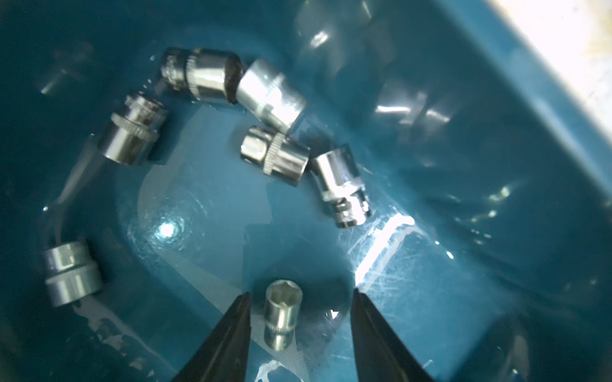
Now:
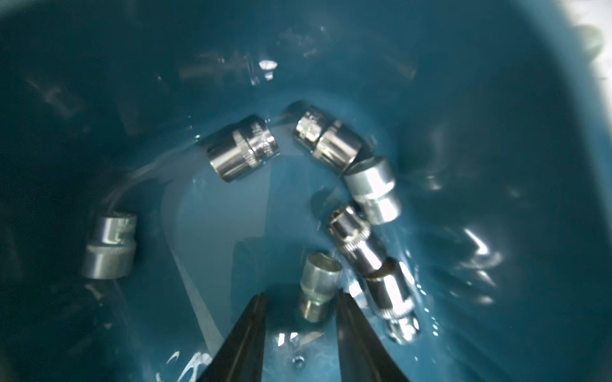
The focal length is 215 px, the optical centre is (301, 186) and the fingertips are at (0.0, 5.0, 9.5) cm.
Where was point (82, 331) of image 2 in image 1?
[88, 352]
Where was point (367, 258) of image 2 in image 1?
[292, 162]
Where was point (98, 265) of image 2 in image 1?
[63, 291]
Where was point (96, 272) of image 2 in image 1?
[64, 297]
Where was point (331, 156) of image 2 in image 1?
[207, 86]
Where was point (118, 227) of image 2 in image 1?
[68, 251]
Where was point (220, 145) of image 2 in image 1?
[106, 133]
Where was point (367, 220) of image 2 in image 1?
[280, 132]
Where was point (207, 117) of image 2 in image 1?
[86, 113]
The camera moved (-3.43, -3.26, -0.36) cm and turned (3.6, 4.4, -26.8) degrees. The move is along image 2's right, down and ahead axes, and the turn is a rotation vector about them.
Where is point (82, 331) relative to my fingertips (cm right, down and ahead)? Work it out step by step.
In image 1: (88, 352)
Lens distortion: small
With the camera's turn undone = (88, 352) rotated by (-3.6, -4.4, 26.8) degrees = (-22, 255)
Disparity in x = -22 - 82 = -104 px
Pixels from centre = -22 - 301 = -323 px
Depth = (focal length × move right - pixels from centre × move ahead) / disparity = (215 × (-3.43) - (-323) × (-0.36)) / (-104) = (-737.45 - 116.28) / (-104) = -853.73 / (-104) = 8.2 cm
Right of the camera ≈ -8.4 cm
Down from the camera ≈ 5.2 cm
From the fingertips = (right, down, depth) - fingertips = (-8.4, 5.2, 8.2) - (0.0, 5.0, 9.5) = (-8.4, 0.2, -1.3) cm
Between the fingers? no
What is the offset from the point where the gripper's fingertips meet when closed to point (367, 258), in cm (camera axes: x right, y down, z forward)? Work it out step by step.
In image 1: (292, 162)
Lens distortion: small
With the camera's turn undone = (292, 162) rotated by (-3.6, -4.4, 26.8) degrees = (285, 170)
Disparity in y = 170 - 258 = -88 px
Pixels from centre = 170 - 186 = -16 px
Depth = (focal length × move down - pixels from centre × move ahead) / disparity = (215 × (-3.26) - (-16) × (-0.36)) / (-88) = (-700.9 - 5.76) / (-88) = -706.66 / (-88) = 8.0 cm
Right of the camera ≈ 2.5 cm
Down from the camera ≈ 2.5 cm
From the fingertips = (right, down, depth) - fingertips = (2.5, 2.5, 8.0) - (0.0, 5.0, 9.5) = (2.5, -2.5, -1.5) cm
Between the fingers? no
